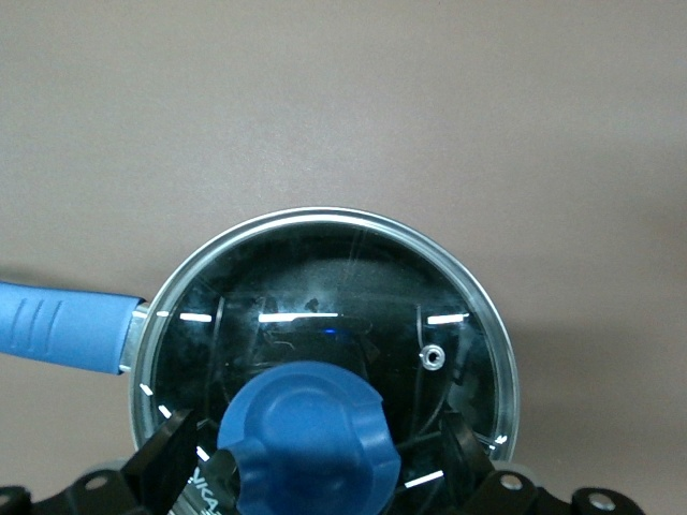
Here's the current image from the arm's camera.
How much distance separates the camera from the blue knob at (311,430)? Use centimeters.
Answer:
13.2cm
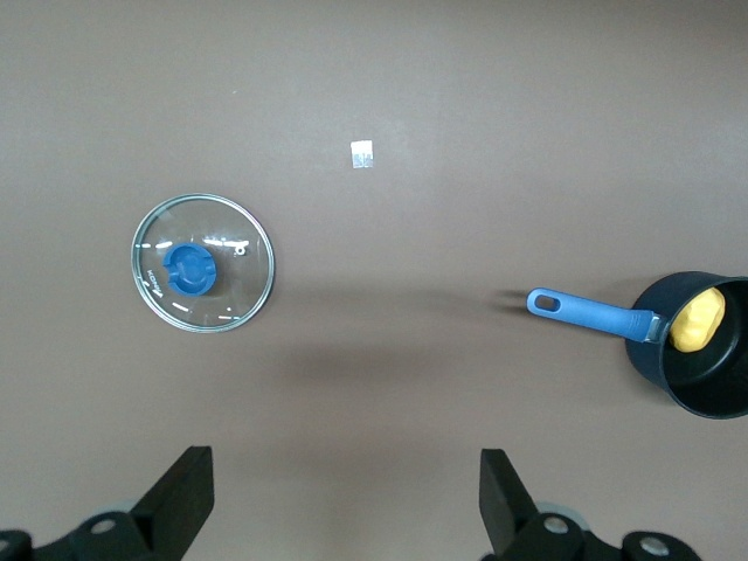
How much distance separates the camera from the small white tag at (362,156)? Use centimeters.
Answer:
54.0cm
